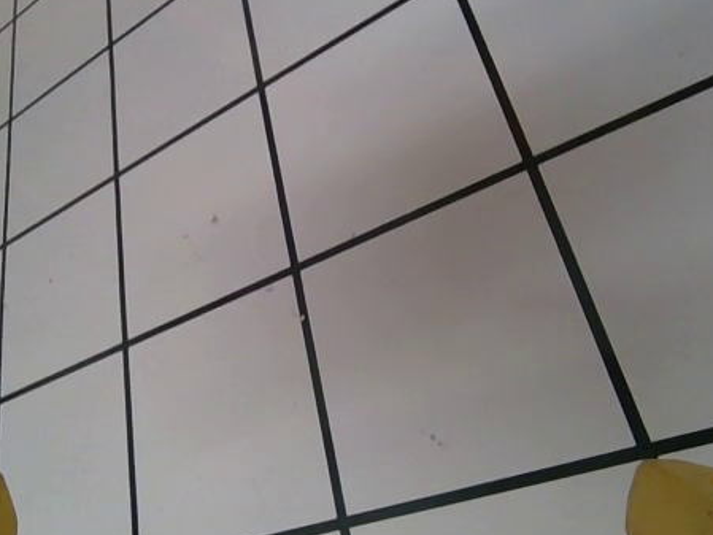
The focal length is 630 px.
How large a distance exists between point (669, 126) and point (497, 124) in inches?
2.20

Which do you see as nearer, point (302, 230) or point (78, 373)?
point (302, 230)

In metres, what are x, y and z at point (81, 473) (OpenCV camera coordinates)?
(-0.128, 0.096, 0.281)

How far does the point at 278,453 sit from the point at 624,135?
165 mm

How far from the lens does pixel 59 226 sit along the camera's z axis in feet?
1.140

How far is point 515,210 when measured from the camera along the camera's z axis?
0.222 meters

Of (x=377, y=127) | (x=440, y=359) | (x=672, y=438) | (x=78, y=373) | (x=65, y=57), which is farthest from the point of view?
(x=65, y=57)

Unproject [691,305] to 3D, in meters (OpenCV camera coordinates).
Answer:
(0.096, 0.011, 0.188)

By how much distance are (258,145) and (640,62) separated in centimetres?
15.9

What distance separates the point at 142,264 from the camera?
0.304 m

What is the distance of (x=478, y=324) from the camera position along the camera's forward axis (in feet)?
0.707

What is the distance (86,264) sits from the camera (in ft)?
1.067

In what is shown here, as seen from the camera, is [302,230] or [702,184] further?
[302,230]

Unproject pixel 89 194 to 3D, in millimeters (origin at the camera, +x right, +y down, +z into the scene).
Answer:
(-151, -41, 342)

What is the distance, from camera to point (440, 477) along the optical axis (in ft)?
0.676

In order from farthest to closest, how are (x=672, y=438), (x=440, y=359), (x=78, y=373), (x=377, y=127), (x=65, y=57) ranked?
(x=65, y=57)
(x=78, y=373)
(x=377, y=127)
(x=440, y=359)
(x=672, y=438)

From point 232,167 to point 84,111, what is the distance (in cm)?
13.9

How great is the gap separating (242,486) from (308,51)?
195 millimetres

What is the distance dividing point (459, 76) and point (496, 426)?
0.437 feet

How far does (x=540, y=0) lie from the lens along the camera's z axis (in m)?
0.243

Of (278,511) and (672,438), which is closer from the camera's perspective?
(672,438)

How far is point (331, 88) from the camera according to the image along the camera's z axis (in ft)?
0.916

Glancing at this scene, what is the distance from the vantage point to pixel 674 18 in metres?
0.217
